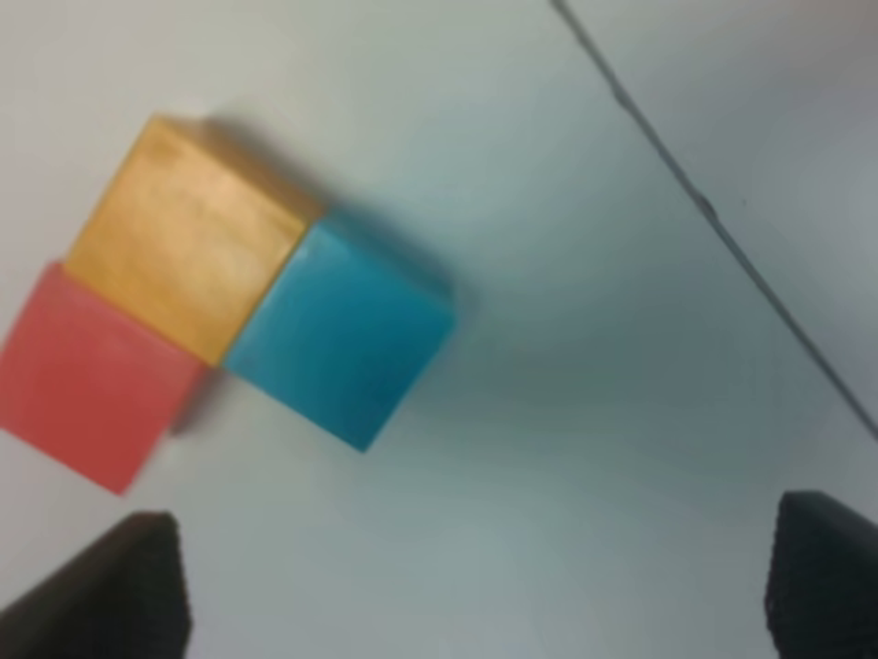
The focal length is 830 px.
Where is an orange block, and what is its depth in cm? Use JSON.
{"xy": [194, 229], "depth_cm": 18.4}
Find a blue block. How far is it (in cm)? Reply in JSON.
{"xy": [349, 326], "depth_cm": 19.4}
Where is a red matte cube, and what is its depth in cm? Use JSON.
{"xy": [96, 385], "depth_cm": 19.5}
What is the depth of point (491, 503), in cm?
24.7
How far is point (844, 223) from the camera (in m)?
0.226
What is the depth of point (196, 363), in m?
0.196
